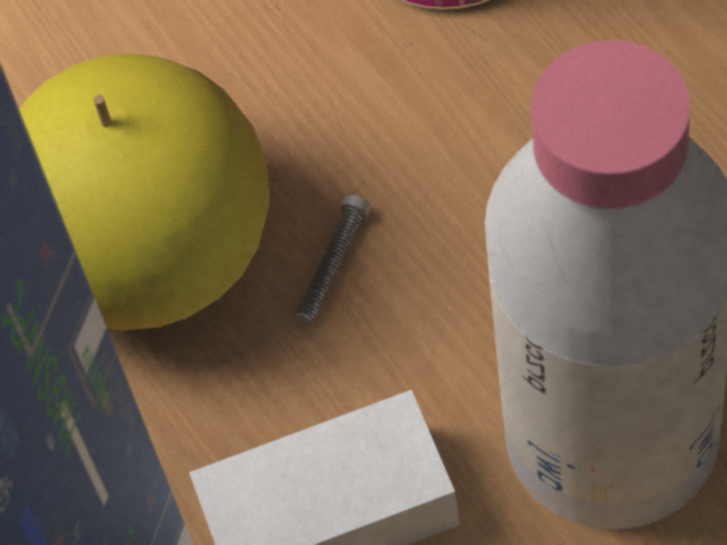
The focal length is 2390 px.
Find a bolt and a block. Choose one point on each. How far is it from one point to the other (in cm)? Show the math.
Bolt: at (333, 255), depth ≈ 60.1 cm
Block: at (334, 484), depth ≈ 55.5 cm
Offset across the image ≈ 5.3 cm
Depth offset = 60.1 − 55.5 = 4.6 cm
Straight-line distance = √(offset across the image² + depth offset²) = √(5.3² + 4.6²) = 7.0 cm
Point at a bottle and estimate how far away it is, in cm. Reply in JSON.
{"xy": [610, 291], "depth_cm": 47.1}
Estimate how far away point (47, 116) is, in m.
0.56
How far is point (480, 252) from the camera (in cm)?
60.4
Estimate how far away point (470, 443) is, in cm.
57.8
